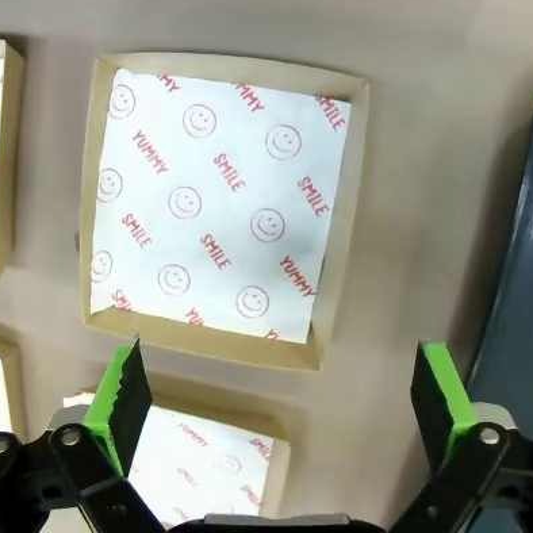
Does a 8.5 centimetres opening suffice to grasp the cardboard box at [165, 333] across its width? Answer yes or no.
No.

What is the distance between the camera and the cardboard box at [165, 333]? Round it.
27 centimetres.

